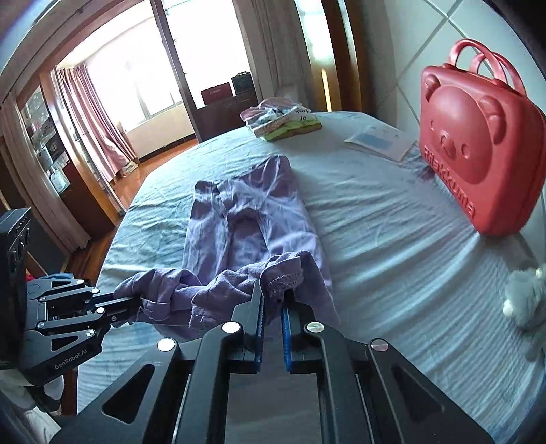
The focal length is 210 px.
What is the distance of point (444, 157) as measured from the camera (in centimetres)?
26.4

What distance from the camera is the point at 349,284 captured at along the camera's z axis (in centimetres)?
24.0

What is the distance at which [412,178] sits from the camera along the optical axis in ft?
1.148

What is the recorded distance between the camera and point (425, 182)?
0.333m

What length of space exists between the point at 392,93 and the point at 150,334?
3.621 feet

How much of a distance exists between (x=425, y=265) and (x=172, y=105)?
4.624m

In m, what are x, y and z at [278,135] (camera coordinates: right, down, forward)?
(0.023, -0.294, 0.598)

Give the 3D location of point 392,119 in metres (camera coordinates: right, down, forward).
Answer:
(0.549, -0.508, 0.740)

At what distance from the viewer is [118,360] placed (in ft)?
0.695

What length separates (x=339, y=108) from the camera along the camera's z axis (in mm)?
903

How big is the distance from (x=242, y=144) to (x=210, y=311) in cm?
61.8

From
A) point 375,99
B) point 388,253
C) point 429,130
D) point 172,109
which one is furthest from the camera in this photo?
point 172,109

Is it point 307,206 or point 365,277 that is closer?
point 365,277

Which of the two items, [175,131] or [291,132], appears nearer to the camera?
[291,132]

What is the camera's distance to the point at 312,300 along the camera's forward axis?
0.434 ft

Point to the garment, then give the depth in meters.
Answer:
(246, 222), 0.353 meters

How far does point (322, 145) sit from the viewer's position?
52.2cm

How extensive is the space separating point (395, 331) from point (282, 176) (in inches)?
12.85

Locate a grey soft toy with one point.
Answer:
(526, 301)
